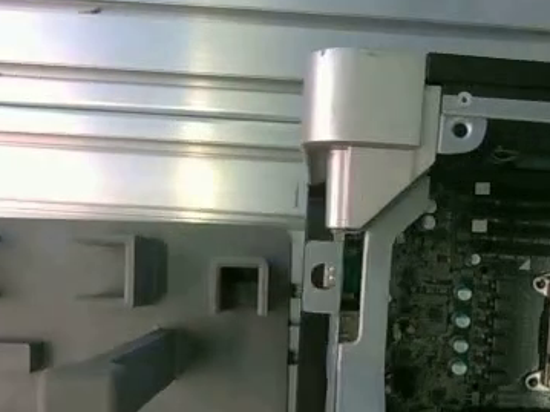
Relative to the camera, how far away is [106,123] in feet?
1.23

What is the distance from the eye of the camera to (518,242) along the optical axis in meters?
0.33

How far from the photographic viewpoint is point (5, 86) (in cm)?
38.0

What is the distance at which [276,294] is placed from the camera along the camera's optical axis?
1.154 feet

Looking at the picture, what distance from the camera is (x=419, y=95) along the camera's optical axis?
19.1cm

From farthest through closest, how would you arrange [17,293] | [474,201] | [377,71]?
[17,293]
[474,201]
[377,71]

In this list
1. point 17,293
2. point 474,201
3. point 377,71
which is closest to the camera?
point 377,71

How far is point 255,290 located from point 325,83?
0.575 feet

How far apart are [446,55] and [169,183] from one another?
0.699 feet

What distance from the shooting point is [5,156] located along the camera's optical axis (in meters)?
0.38

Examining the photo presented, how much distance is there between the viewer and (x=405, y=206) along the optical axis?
0.20 m

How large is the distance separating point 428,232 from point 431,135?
15.4 centimetres

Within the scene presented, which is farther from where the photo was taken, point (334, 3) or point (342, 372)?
point (334, 3)

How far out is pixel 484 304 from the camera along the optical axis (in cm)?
33.1

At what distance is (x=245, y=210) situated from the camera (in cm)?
36.3

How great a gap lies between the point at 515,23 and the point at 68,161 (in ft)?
0.91

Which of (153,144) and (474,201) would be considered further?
(153,144)

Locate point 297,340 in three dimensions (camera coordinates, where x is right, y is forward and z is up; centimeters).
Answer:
(1.4, 35.5, -8.0)

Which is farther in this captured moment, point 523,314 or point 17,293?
point 17,293

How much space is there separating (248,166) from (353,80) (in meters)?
0.18

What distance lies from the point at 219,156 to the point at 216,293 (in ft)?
0.29

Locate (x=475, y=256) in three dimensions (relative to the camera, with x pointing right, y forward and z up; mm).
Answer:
(111, 326, -28)

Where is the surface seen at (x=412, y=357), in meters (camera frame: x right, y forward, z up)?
(0.078, 0.332, -0.086)
